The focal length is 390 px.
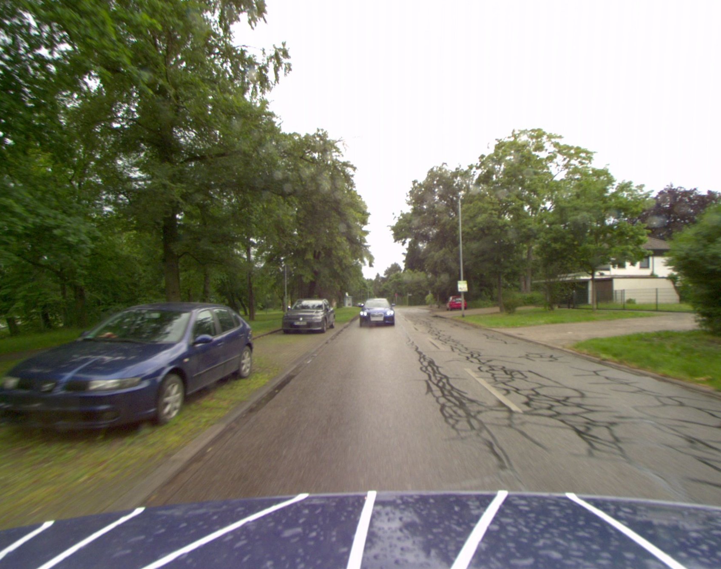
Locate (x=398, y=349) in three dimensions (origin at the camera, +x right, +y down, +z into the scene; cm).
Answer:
(116, 199, 1162)

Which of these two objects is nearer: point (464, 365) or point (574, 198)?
point (464, 365)

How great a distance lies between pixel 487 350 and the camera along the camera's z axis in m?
11.4

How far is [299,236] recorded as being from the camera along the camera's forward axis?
30909 mm

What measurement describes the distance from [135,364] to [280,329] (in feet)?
43.4

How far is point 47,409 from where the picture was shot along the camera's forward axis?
154 inches

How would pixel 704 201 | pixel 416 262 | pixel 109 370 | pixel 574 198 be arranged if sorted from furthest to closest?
pixel 704 201, pixel 416 262, pixel 574 198, pixel 109 370

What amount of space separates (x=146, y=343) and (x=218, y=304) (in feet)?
220

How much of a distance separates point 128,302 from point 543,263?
39238 mm

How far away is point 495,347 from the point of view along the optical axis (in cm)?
1192

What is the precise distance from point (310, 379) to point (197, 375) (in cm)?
286

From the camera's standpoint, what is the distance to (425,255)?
40.3m

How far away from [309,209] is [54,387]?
13.4m

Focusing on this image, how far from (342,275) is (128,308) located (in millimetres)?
23011

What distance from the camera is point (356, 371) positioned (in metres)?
8.40

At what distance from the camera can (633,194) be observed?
20435 millimetres

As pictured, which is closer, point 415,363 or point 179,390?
point 179,390

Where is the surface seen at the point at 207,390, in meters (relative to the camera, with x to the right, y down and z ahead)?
(-2.23, 1.55, 5.68)

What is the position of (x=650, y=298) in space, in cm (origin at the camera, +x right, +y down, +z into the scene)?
(2480, 121, 3221)

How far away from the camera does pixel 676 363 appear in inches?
315

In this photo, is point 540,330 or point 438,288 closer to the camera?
point 540,330

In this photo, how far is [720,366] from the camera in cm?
747

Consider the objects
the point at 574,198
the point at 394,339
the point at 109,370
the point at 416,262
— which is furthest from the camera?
the point at 416,262
